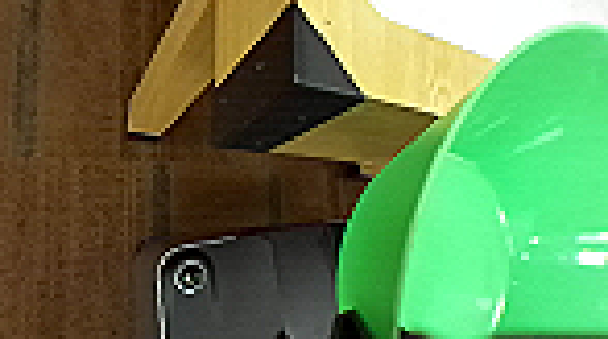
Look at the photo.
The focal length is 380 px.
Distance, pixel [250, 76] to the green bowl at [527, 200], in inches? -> About 6.5 in
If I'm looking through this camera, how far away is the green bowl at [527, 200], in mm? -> About 201 mm
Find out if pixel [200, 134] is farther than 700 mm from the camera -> Yes
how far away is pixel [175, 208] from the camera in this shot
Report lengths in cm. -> About 92.5 cm
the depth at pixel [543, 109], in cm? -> About 18.2 cm
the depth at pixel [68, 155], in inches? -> About 32.5 in
